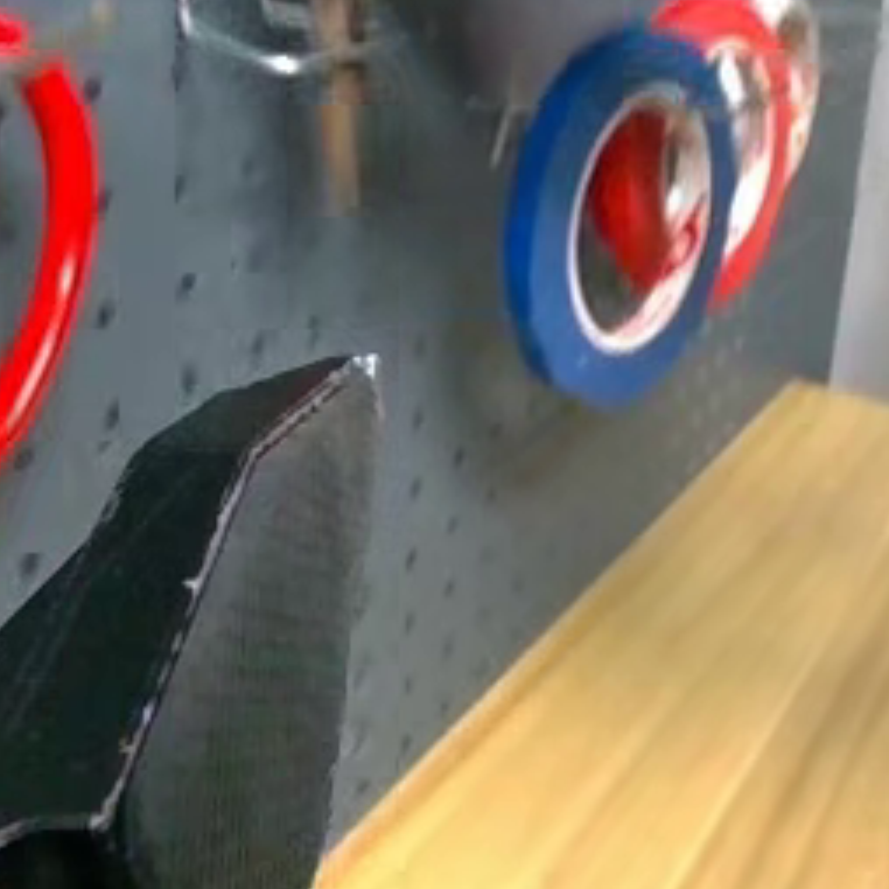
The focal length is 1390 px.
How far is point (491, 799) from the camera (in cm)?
44.5
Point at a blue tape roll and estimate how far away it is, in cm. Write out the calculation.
Pixel: (628, 64)
Endpoints: (588, 400), (649, 34)
Apparent size = √((649 - 588)² + (400 - 34)²) = 371 px
Actual size ≈ 10.6 cm
Depth = focal length × actual size / apparent size = 1390 × 10.6 / 371 = 39.7 cm
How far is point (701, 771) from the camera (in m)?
0.467
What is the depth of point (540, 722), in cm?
48.1
